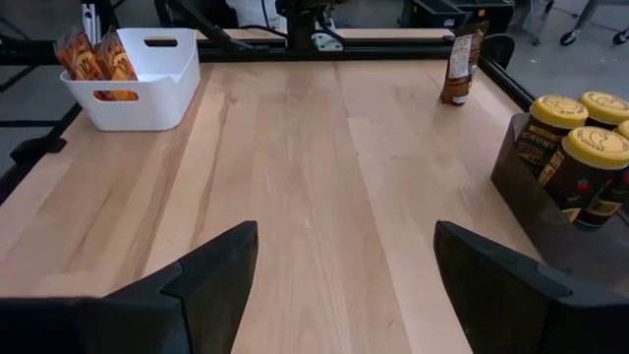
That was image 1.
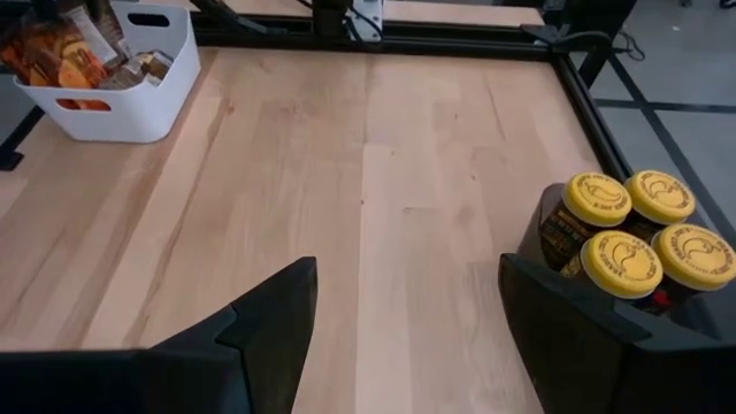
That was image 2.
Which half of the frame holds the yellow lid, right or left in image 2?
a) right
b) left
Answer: a
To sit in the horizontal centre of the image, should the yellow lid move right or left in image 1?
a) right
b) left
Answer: b
